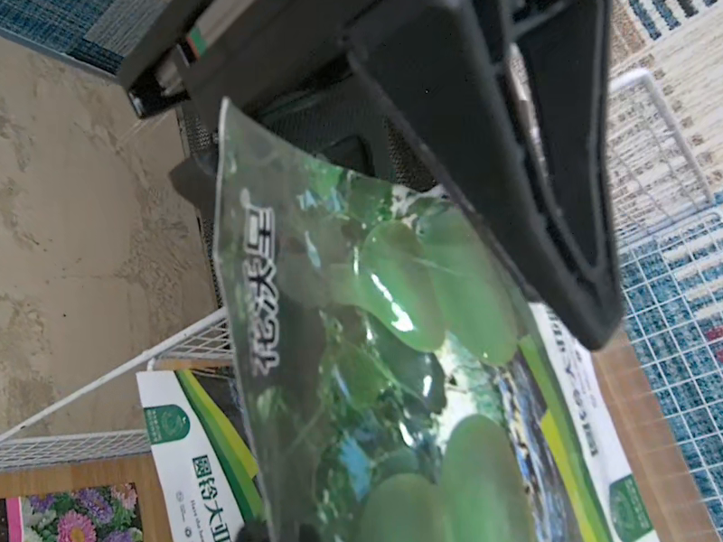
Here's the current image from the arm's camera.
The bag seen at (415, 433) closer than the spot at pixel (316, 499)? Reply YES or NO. NO.
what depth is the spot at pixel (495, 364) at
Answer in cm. Depth: 18.0 cm.
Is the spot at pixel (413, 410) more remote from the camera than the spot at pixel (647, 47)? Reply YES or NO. NO.
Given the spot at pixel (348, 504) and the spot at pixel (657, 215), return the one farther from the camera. The spot at pixel (657, 215), by depth.
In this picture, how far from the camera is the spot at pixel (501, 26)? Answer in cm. Approximately 9.8 cm.
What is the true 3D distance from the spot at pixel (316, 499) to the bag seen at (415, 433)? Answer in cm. Around 3.6 cm, point to point.
